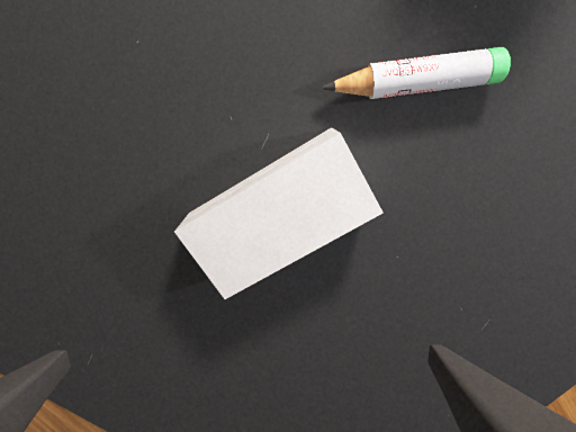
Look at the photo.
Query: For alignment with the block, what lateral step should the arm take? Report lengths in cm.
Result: 0.5 cm right
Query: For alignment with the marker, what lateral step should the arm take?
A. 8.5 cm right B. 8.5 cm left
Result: A
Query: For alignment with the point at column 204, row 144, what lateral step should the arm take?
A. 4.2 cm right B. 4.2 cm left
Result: B
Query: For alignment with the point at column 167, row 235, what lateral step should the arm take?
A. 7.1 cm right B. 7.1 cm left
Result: B
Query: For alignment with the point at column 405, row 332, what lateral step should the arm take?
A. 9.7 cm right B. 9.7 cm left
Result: A
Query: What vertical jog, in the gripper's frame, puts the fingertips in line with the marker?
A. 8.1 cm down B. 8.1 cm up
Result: B
